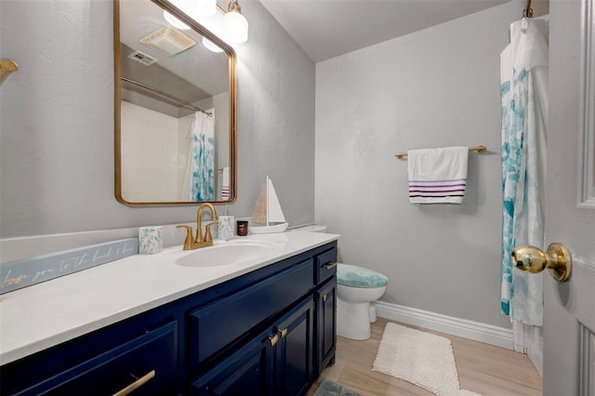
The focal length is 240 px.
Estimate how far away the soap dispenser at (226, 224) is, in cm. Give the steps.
Edges: (226, 204), (226, 240)
True size ~ 19.1 cm
Size in pixels = 240 - 204 = 36 px
Depth = focal length * true size / size in pixels = 240 * 19.1 / 36 = 127.3 cm
